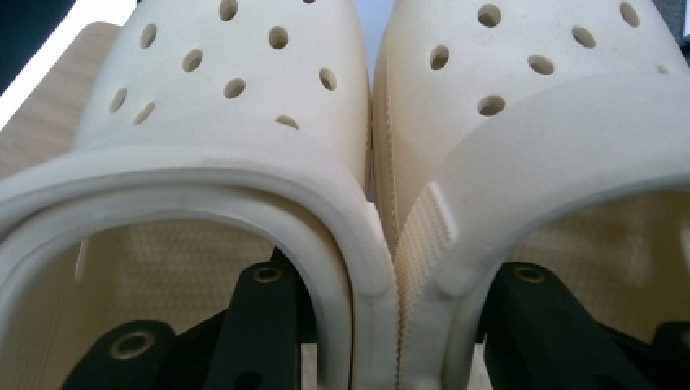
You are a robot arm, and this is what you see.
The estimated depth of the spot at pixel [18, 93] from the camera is 44.8 centimeters.
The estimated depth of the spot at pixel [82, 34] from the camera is 47.4 centimeters.
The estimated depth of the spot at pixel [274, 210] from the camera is 6.6 centimeters.
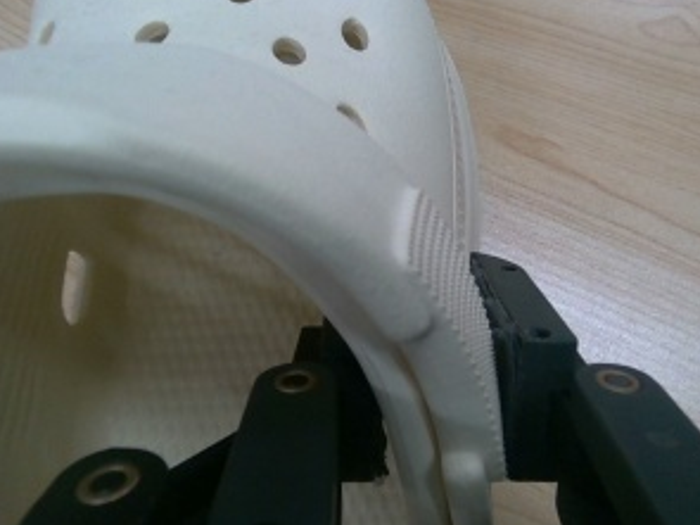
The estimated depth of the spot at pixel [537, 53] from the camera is 16.9 centimeters.
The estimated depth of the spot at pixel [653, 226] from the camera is 15.0 centimeters.
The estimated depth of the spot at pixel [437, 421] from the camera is 7.0 centimeters.
